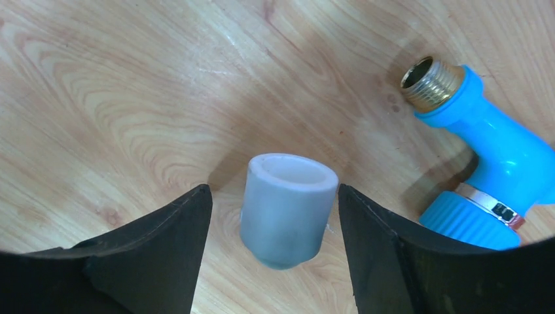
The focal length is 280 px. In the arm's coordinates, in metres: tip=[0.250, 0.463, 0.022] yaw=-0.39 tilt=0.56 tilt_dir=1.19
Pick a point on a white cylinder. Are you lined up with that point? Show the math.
White cylinder: pixel (292, 183)
Where the gripper would land: (263, 189)
Offset right in the picture ≈ 0.013 m
Offset up in the picture ≈ 0.025 m
Picture right, in the arm's axes = (cos(yaw), sin(yaw)) = (cos(-0.39), sin(-0.39)) = (0.925, -0.380)
Picture up, in the arm's axes = (-sin(yaw), cos(yaw)) = (0.380, 0.925)
Move = offset right × picture right + offset up × picture up = 0.013 × (0.925, -0.380) + 0.025 × (0.380, 0.925) = (0.022, 0.018) m
Target = tip + move = (0.250, 0.463) + (0.022, 0.018) = (0.272, 0.481) m
Length of the move = √(0.022² + 0.018²) = 0.028 m
Lined up (within 0.02 m)? 0.028 ≥ 0.02, so no
